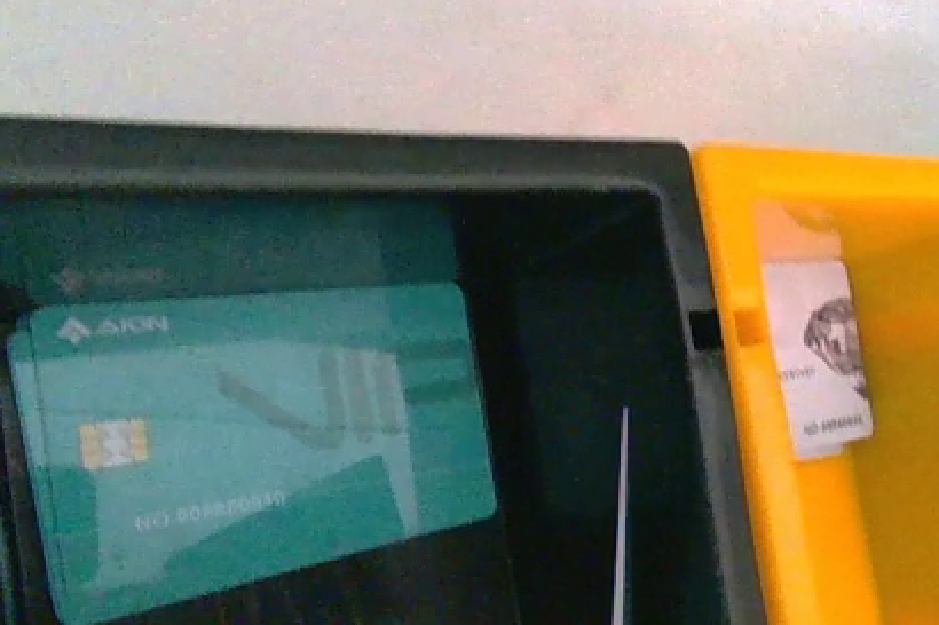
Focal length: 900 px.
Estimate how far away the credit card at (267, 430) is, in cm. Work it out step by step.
Physical size ≈ 8.6 cm
Edge pixels: (31, 473), (480, 393)
Apparent size = sqrt((480 - 31)^2 + (473 - 393)^2) = 456 px
Distance = focal length * physical size / apparent size = 900 * 8.6 / 456 = 17.0 cm
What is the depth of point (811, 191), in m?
0.177
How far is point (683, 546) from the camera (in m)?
0.159
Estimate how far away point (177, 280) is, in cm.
15.7
